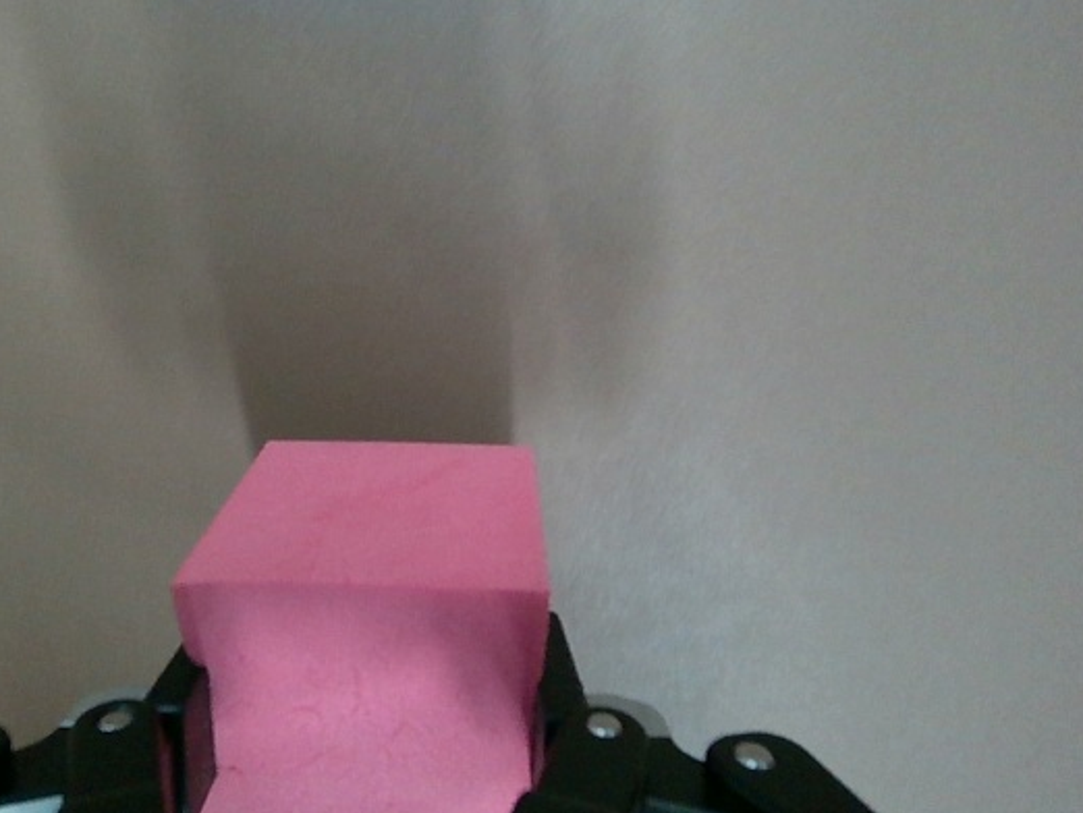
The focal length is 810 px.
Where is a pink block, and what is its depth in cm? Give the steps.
Pixel: (364, 592)
Edges: (187, 651), (542, 651)
Apparent size = 542 - 187 = 355 px
Actual size ≈ 5.7 cm
Distance from the camera = focal length · actual size / apparent size = 810 · 5.7 / 355 = 13.0 cm
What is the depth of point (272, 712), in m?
0.13
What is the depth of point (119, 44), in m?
0.20
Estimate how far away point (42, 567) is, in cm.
23.2
